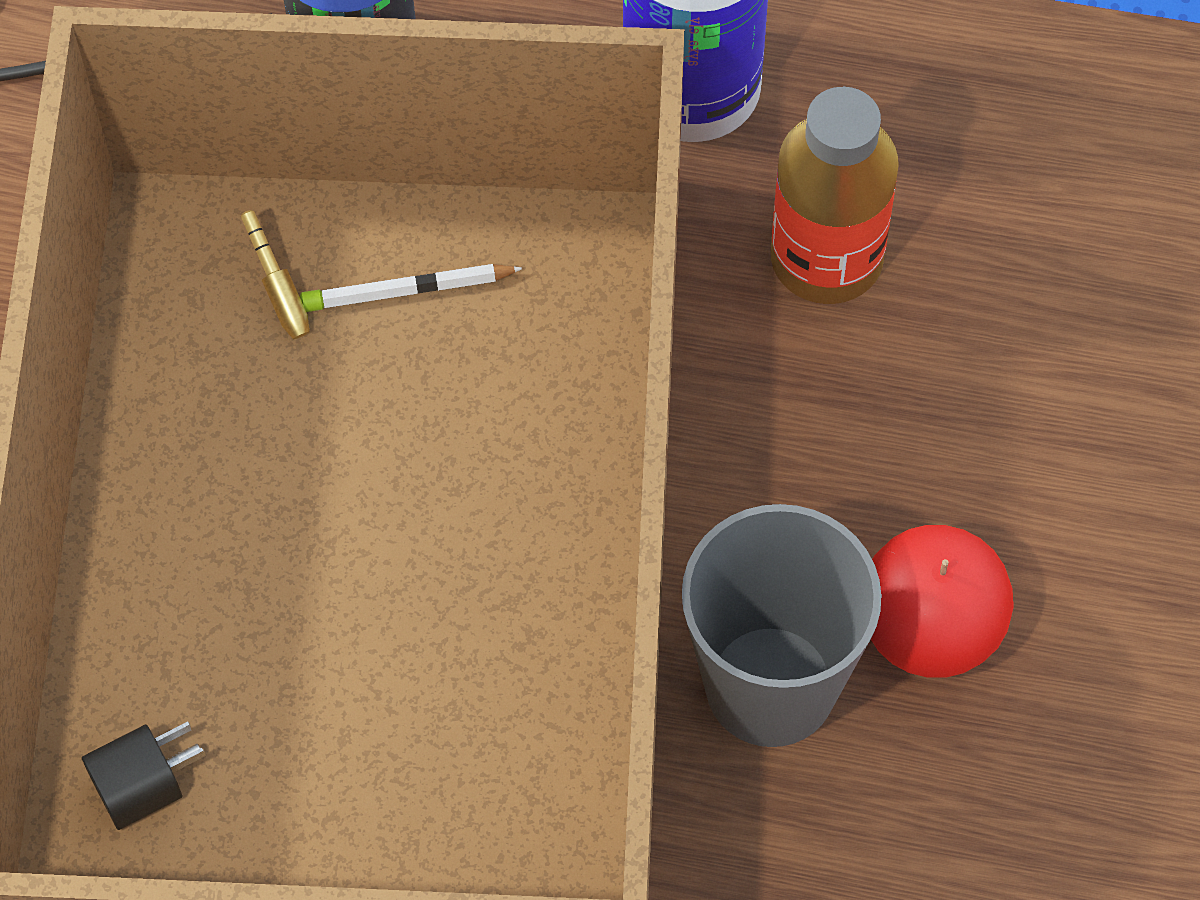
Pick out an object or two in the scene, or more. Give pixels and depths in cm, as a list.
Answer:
- pencil [404,286]: 132.2 cm
- charger [138,773]: 120.5 cm

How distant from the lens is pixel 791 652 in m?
1.25

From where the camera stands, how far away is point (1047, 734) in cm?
124.1

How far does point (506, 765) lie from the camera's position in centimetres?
123.4

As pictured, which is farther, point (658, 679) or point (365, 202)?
point (365, 202)

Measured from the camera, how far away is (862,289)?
1.33 metres

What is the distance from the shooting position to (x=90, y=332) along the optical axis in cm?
131.8

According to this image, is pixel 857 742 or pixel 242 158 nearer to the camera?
pixel 857 742

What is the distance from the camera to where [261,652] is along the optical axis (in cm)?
125.6

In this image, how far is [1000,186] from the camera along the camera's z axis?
1.35 metres

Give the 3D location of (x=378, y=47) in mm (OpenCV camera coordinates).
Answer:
(-91, -166, 1258)

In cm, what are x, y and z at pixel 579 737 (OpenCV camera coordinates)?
(-0.8, 11.7, 123.9)

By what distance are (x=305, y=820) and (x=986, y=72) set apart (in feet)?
1.52

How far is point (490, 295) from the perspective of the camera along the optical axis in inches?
52.32

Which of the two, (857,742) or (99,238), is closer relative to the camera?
(857,742)

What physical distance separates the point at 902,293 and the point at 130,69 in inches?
13.62

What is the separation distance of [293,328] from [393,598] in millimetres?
131

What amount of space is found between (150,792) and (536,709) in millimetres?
160
